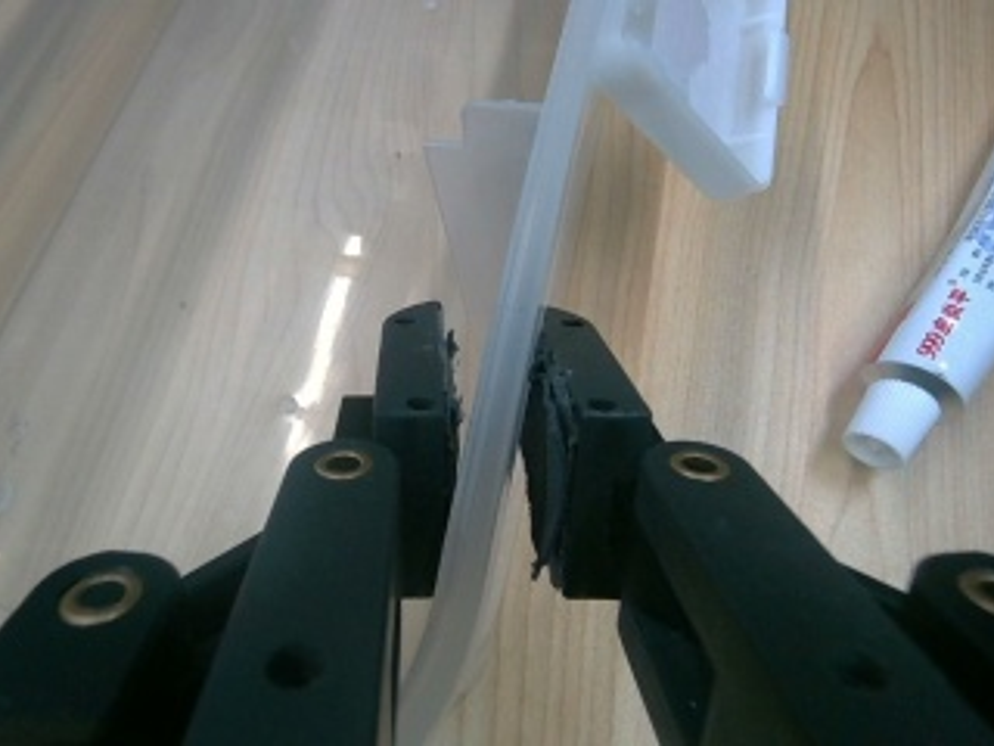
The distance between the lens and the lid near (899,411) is 5.9 inches.
